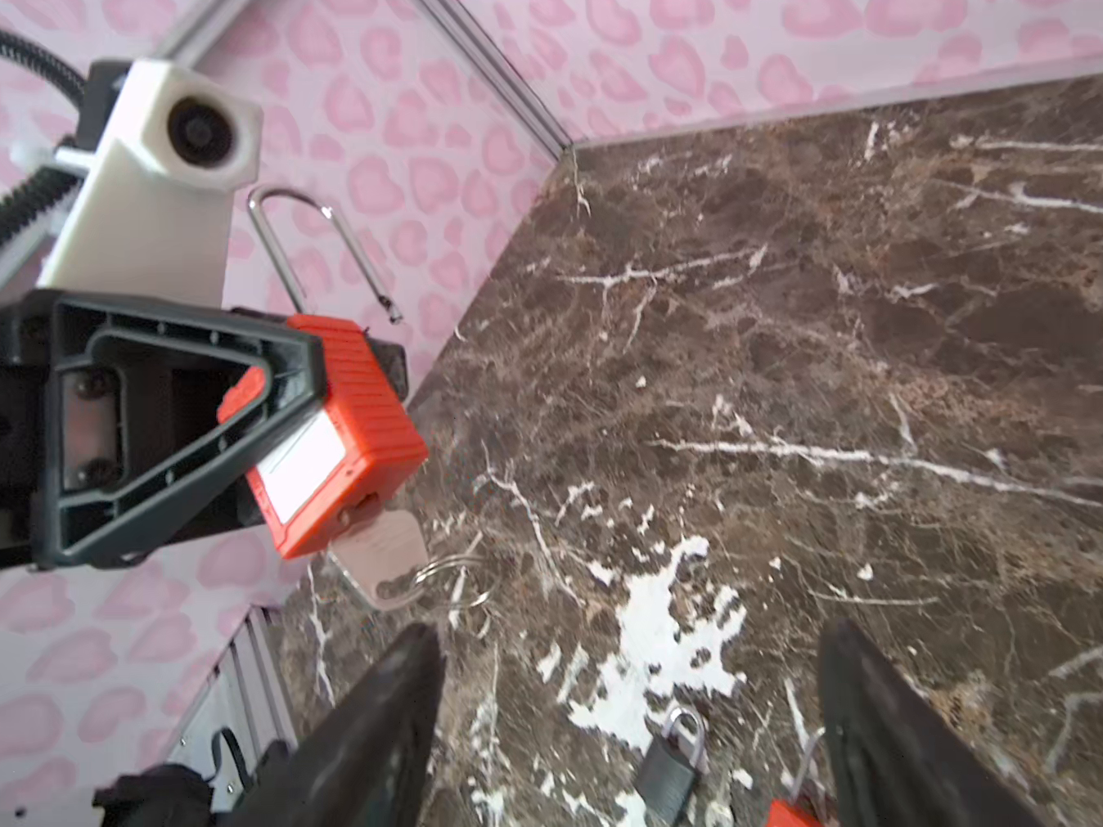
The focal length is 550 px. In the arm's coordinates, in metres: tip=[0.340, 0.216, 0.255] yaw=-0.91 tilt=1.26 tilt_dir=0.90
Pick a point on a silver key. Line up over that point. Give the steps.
Silver key: pixel (387, 550)
Where the gripper would land: (946, 770)
Gap right in the image ≈ -0.066 m
Gap up in the image ≈ 0.030 m
Image right, in the arm's axes = (cos(yaw), sin(yaw)) = (cos(-0.91), sin(-0.91)) = (0.614, -0.790)
Image up, in the arm's axes = (-sin(yaw), cos(yaw)) = (0.790, 0.614)
Move = gap right × image right + gap up × image up = -0.066 × (0.614, -0.790) + 0.030 × (0.790, 0.614) = (-0.017, 0.071) m
Target = tip + move = (0.340, 0.216) + (-0.017, 0.071) = (0.323, 0.287) m
Distance to move = √((-0.017)² + 0.071²) = 0.073 m
Lined up to begin with (within 0.02 m)? 0.073 ≥ 0.02, so no
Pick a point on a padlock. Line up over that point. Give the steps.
Padlock: pixel (344, 433)
Where the gripper would land: (946, 770)
Gap right in the image ≈ -0.057 m
Gap up in the image ≈ 0.047 m
Image right, in the arm's axes = (cos(yaw), sin(yaw)) = (cos(-0.91), sin(-0.91)) = (0.614, -0.790)
Image up, in the arm's axes = (-sin(yaw), cos(yaw)) = (0.790, 0.614)
Move = gap right × image right + gap up × image up = -0.057 × (0.614, -0.790) + 0.047 × (0.790, 0.614) = (0.002, 0.074) m
Target = tip + move = (0.340, 0.216) + (0.002, 0.074) = (0.342, 0.290) m
Distance to move = √(0.002² + 0.074²) = 0.074 m
Lined up to begin with (within 0.02 m)? 0.074 ≥ 0.02, so no
